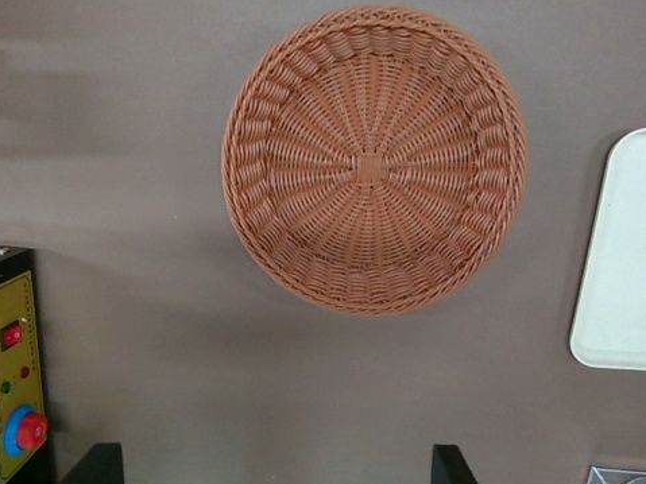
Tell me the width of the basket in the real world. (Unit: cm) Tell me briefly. 28.9 centimetres
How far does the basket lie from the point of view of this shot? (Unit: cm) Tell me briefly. It's roughly 53.9 centimetres from the lens.
